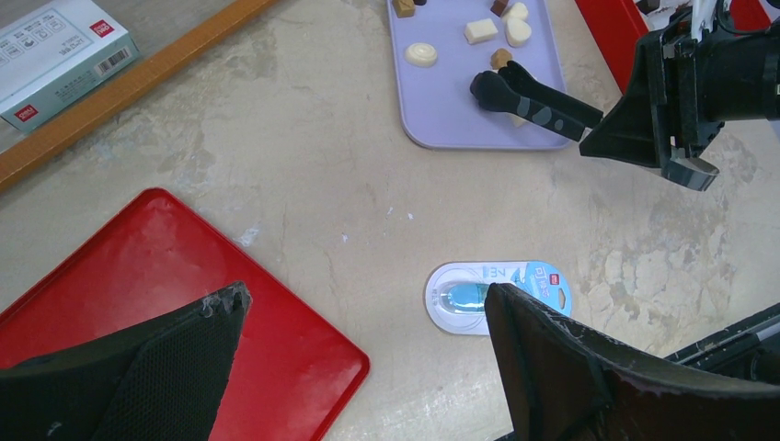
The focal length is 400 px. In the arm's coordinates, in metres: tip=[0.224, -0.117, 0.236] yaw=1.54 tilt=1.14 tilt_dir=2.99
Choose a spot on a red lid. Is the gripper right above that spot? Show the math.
Red lid: pixel (184, 266)
Spot straight below the gripper: (322, 321)
Gap right in the picture ≈ -0.119 m
Gap up in the picture ≈ 0.042 m
Picture right, in the arm's axes = (cos(yaw), sin(yaw)) = (cos(1.54), sin(1.54)) = (0.031, 1.000)
Picture up, in the arm's axes = (-sin(yaw), cos(yaw)) = (-1.000, 0.031)
Move = gap right * picture right + gap up * picture up = -0.119 * (0.031, 1.000) + 0.042 * (-1.000, 0.031) = (-0.046, -0.118) m
Target = tip + move = (0.224, -0.117) + (-0.046, -0.118) = (0.178, -0.235) m
Length of the move = sqrt((-0.046)^2 + (-0.118)^2) = 0.127 m
Lined up (within 0.02 m)? 0.127 >= 0.02, so no
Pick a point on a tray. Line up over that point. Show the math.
Tray: pixel (451, 120)
Spot straight below the gripper: (322, 321)
Gap right in the picture ≈ 0.128 m
Gap up in the picture ≈ 0.220 m
Picture right, in the arm's axes = (cos(yaw), sin(yaw)) = (cos(1.54), sin(1.54)) = (0.031, 1.000)
Picture up, in the arm's axes = (-sin(yaw), cos(yaw)) = (-1.000, 0.031)
Move = gap right * picture right + gap up * picture up = 0.128 * (0.031, 1.000) + 0.220 * (-1.000, 0.031) = (-0.216, 0.135) m
Target = tip + move = (0.224, -0.117) + (-0.216, 0.135) = (0.008, 0.018) m
Length of the move = sqrt((-0.216)^2 + 0.135^2) = 0.255 m
Lined up before the move (within 0.02 m)? 0.255 >= 0.02, so no
